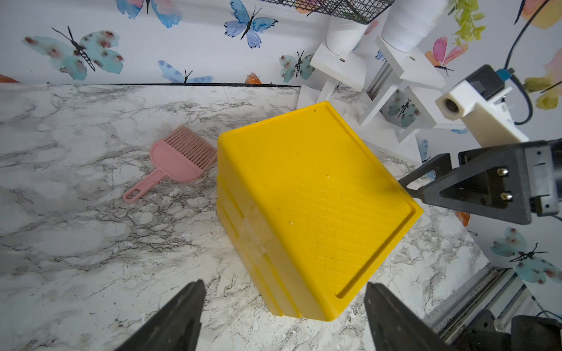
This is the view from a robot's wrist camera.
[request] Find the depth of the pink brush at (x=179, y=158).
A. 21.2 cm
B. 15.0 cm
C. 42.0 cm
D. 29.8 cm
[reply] C.
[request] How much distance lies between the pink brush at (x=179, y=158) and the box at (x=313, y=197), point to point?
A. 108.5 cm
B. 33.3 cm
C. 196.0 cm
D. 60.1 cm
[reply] B.
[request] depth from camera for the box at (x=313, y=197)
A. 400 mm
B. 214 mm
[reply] B.
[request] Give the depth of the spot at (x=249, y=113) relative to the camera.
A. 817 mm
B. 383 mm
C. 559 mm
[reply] C.
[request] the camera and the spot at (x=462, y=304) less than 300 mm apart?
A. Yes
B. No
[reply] B.
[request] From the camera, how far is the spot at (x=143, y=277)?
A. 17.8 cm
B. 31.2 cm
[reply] B.
